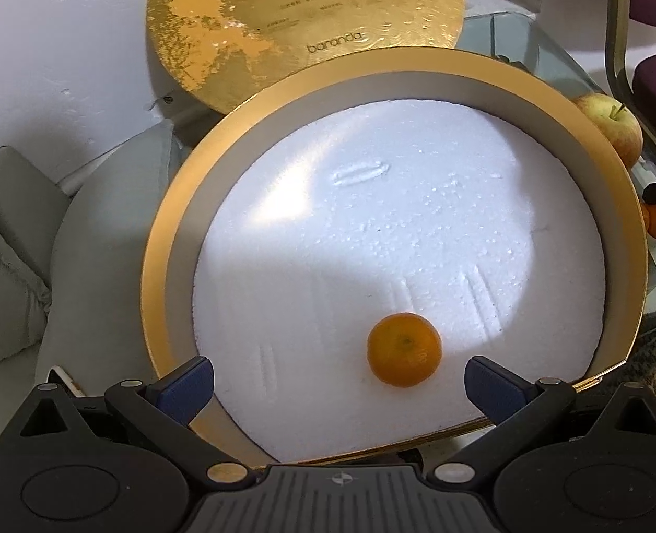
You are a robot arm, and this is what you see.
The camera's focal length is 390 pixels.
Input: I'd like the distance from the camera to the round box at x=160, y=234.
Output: Roughly 29.5 centimeters
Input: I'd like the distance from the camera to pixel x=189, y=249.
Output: Roughly 33.2 centimeters
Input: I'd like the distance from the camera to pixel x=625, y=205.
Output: Roughly 19.9 centimeters
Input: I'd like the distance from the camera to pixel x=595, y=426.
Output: Roughly 6.4 centimeters
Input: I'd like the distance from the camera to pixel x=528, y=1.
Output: Roughly 43.2 centimeters
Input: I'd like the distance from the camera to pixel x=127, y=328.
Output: Roughly 34.1 centimeters
